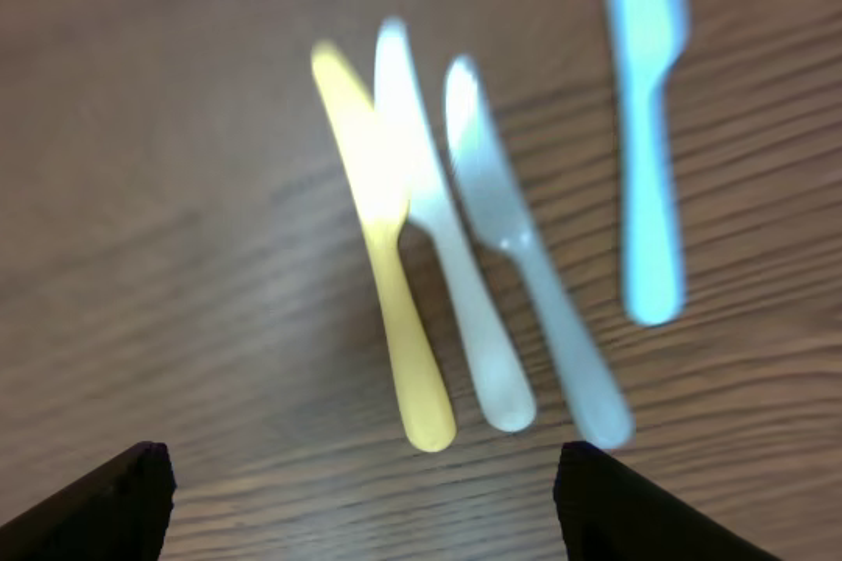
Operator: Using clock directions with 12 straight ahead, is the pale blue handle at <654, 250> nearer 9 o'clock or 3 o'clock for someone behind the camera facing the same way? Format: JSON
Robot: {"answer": "3 o'clock"}
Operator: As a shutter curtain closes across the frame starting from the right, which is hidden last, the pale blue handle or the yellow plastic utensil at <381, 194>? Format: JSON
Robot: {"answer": "the yellow plastic utensil"}
